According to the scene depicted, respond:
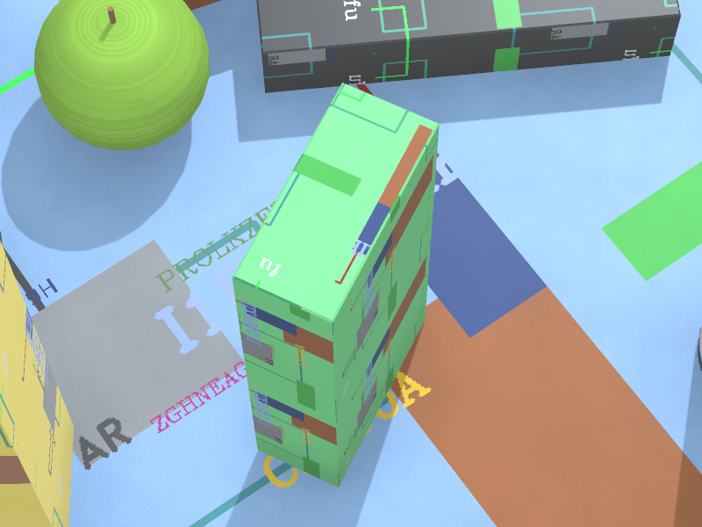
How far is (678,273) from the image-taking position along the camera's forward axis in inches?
33.84

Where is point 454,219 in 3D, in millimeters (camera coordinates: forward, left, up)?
(871, -46, 20)

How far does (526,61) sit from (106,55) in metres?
0.195

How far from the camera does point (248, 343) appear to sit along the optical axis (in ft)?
2.349

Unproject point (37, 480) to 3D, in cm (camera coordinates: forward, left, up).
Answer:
(73.3, 11.7, -8.0)

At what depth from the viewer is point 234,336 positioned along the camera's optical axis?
848 millimetres

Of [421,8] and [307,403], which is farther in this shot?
[421,8]

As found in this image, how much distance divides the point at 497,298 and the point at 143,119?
171 millimetres

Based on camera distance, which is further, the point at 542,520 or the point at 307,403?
the point at 542,520

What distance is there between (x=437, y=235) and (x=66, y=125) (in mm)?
169

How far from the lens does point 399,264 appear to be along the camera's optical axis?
2.407 ft

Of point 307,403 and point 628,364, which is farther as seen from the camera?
point 628,364

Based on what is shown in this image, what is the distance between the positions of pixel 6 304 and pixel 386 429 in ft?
0.699

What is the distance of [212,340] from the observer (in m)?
0.848

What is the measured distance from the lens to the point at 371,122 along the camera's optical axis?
689 mm

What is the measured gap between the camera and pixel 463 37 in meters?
0.870

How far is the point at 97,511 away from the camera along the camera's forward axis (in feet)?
2.679

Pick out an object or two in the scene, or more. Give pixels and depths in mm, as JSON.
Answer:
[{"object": "box", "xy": [338, 282], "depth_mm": 664}]
